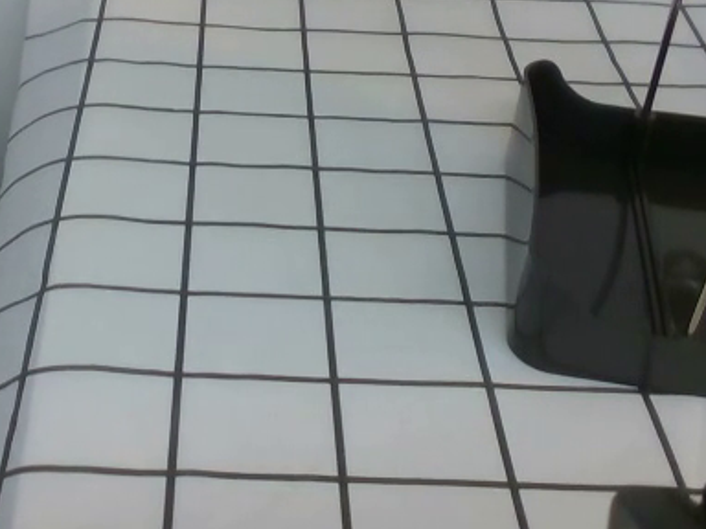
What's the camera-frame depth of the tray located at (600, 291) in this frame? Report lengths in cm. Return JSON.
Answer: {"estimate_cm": 43.1}
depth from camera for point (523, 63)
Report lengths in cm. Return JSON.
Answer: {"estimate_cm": 55.3}
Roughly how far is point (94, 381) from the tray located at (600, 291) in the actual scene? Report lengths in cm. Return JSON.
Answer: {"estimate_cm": 19.5}
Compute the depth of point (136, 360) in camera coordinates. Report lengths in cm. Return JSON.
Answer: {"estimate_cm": 36.2}
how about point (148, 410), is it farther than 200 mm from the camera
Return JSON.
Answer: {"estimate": true}
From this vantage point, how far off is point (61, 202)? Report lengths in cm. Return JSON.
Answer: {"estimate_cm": 42.6}
